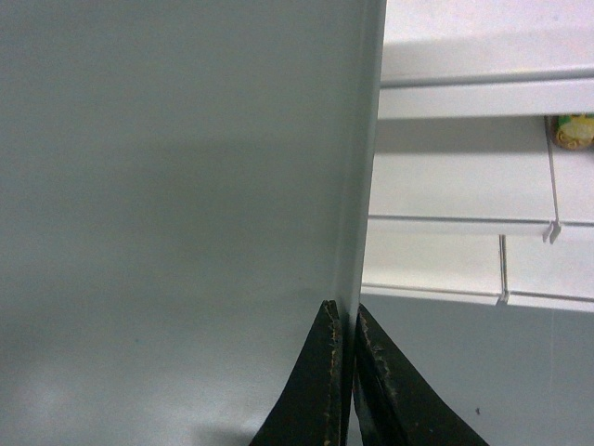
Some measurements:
So how far away from us is pixel x=410, y=290 in this picture?
Options: 0.797 m | 1.741 m
0.797 m
What's the depth to pixel x=316, y=150?
Options: 0.040 m | 0.070 m | 0.218 m | 0.124 m
0.124 m
For this image, is the camera closer to pixel x=144, y=182 or not, when compared with pixel x=356, y=267?
Options: No | Yes
No
Taking pixel x=313, y=356 as the reference, how far behind it is pixel x=242, y=322 in depth?
Options: 0.034 m | 0.022 m
0.034 m
what is distance of pixel x=449, y=170 to the camera
Options: 0.561 m | 0.187 m | 0.108 m | 0.324 m
0.561 m
how far pixel x=144, y=182 from pixel x=356, y=267
Options: 0.086 m | 0.178 m
0.086 m
what is distance between pixel x=449, y=170 and pixel x=313, y=356
Options: 0.544 m | 0.317 m
0.544 m
